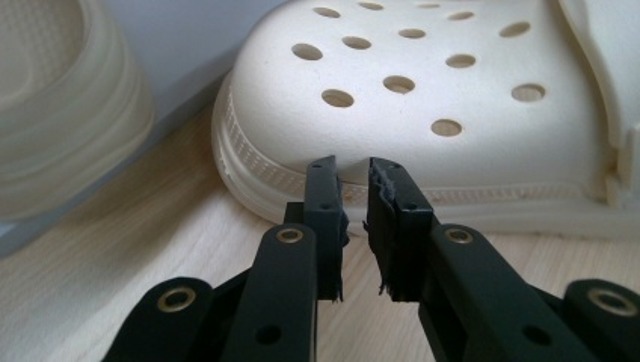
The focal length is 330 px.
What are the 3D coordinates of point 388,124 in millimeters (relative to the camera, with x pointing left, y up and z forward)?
(-21, 17, 100)

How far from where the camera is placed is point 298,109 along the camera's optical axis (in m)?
0.10

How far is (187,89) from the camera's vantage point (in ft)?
0.51

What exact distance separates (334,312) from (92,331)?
0.301 ft

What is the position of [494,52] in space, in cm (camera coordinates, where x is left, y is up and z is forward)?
(-5.9, 4.4, 11.1)

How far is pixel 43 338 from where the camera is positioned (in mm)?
116

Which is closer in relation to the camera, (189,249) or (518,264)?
(189,249)

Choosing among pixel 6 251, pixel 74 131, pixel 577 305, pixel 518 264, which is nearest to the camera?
pixel 577 305

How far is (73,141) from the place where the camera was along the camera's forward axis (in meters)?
0.10

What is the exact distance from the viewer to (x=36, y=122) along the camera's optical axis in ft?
0.29

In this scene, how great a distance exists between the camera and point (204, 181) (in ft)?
0.49

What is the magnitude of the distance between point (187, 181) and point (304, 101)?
77 mm

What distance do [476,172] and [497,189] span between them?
0.042 feet

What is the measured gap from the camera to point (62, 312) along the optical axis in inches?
4.71

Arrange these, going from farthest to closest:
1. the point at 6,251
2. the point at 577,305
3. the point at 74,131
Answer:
the point at 6,251
the point at 74,131
the point at 577,305

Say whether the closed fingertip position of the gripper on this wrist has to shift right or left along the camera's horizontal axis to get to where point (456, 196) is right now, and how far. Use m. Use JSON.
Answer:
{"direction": "right", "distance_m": 0.037}

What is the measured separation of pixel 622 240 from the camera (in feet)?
0.60

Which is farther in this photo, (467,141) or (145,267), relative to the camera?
(145,267)

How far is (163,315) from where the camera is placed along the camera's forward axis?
5.4cm

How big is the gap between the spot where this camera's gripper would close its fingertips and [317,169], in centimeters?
2.3

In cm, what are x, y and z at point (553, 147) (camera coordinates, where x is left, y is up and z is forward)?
(-7.2, 1.1, 10.0)

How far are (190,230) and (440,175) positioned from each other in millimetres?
103

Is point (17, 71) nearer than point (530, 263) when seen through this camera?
Yes

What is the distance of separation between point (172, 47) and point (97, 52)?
0.07m

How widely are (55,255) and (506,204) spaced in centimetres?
17.2

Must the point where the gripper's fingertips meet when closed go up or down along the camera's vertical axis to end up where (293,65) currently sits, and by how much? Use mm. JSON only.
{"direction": "up", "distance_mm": 39}

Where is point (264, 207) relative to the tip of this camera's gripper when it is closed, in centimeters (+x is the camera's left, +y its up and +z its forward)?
(3.1, -0.8, 1.7)
